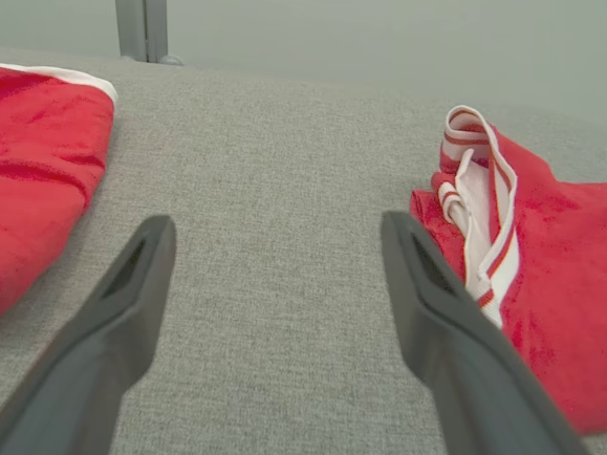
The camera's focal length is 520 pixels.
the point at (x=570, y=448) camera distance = 64 mm
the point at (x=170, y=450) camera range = 183 mm
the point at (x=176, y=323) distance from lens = 219 mm
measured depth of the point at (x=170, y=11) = 712 mm
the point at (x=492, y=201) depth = 263 mm
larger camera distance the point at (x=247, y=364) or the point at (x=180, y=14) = The point at (x=180, y=14)
